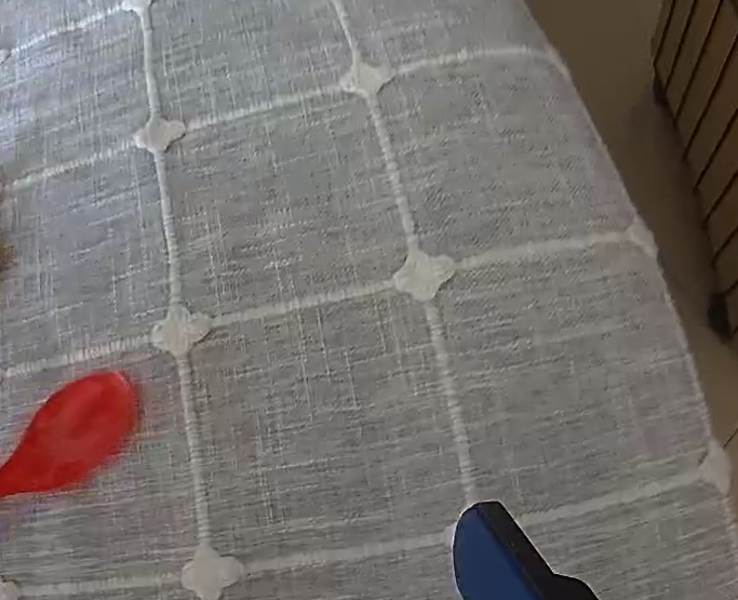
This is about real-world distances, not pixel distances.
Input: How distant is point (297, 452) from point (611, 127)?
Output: ~481 millimeters
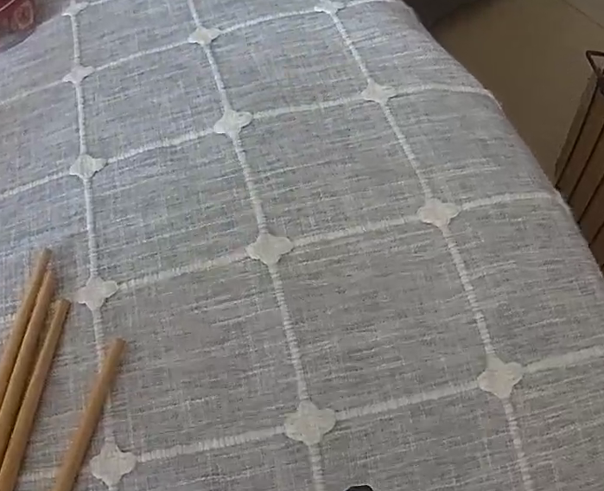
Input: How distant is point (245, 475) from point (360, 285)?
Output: ~80 millimeters
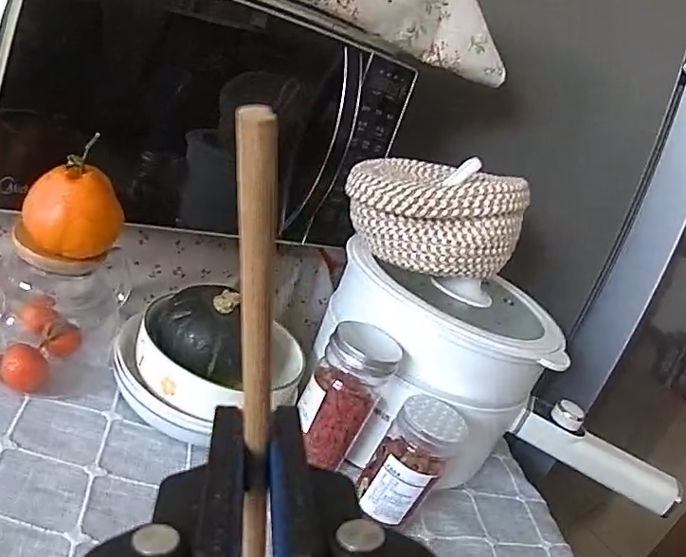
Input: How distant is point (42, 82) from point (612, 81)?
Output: ~636 millimeters
